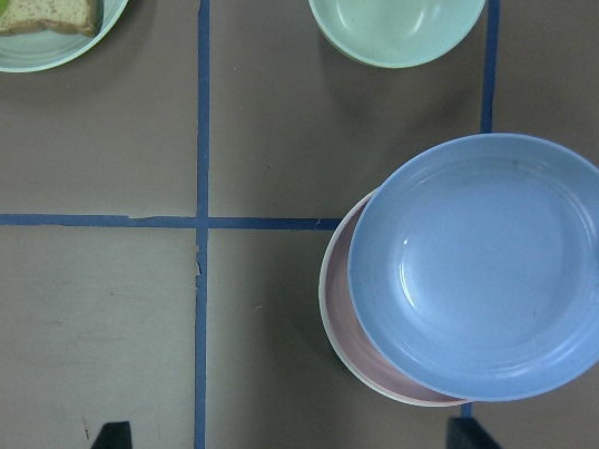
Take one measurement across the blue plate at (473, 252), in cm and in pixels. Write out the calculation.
Actual size ≈ 18.9 cm
Opposite edges: (473, 136), (473, 399)
Size in the image = 399 - 136 = 263 px
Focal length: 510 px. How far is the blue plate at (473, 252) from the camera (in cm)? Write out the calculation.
Depth = focal length × actual size / size in the image = 510 × 18.9 / 263 = 36.7 cm
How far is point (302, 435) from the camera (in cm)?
46.9
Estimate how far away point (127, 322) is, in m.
0.458
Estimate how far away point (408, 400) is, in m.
0.440
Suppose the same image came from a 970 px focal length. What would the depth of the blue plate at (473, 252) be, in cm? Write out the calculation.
Depth = focal length × actual size / size in the image = 970 × 18.9 / 263 = 69.7 cm
